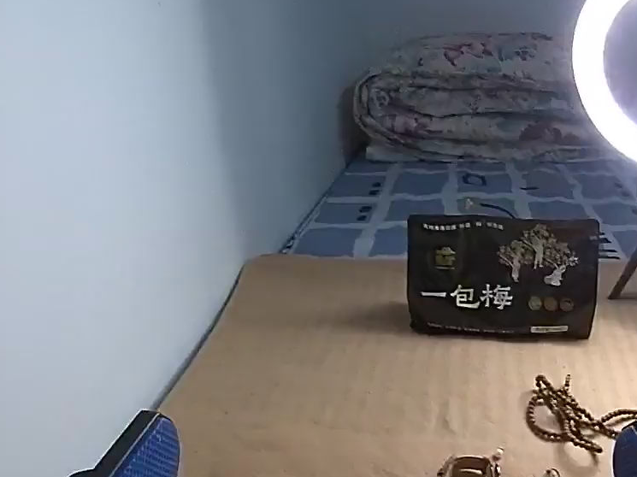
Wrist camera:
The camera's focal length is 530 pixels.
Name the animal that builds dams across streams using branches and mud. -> Beavers build dams across streams using branches and mud.
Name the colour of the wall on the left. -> The wall is a pale blue.
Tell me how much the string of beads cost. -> I can't tell what the beads cost from a photo.
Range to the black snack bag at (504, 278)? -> around 25.1 inches
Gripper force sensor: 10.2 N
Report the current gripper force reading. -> The gripper force reading is 10.2 N.
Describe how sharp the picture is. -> The picture is somewhat soft and grainy, so the smallest print is hard to read.
